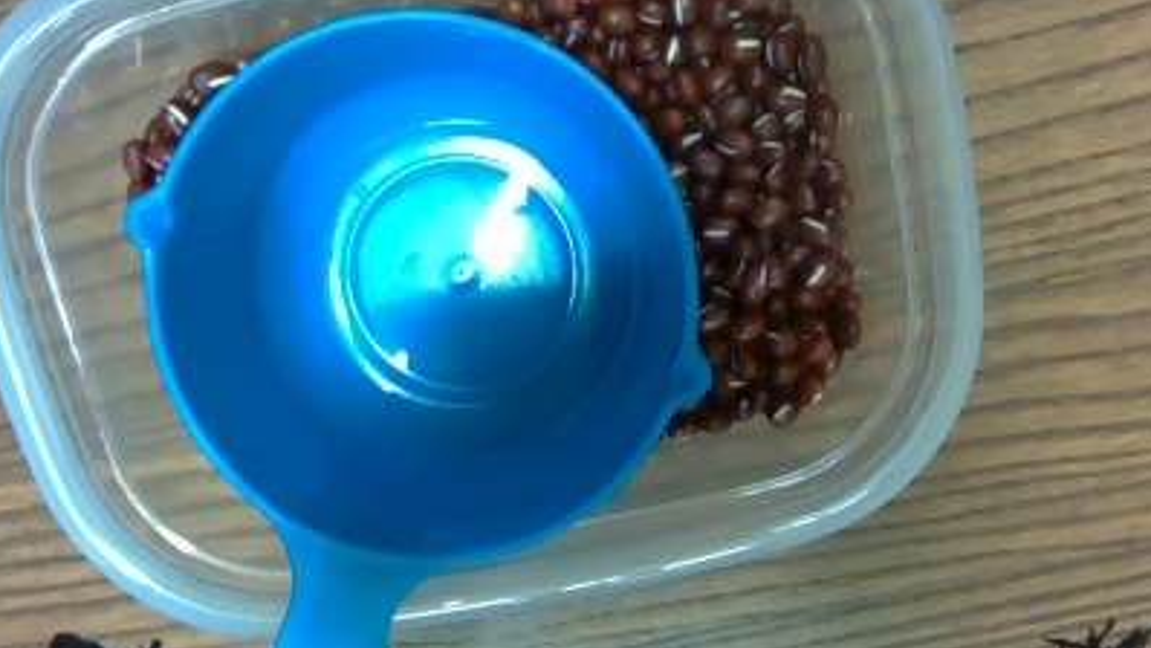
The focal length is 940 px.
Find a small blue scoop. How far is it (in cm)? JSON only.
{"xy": [412, 227], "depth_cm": 18.1}
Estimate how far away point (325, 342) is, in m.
0.18
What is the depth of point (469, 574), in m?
0.16
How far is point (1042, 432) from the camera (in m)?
0.23
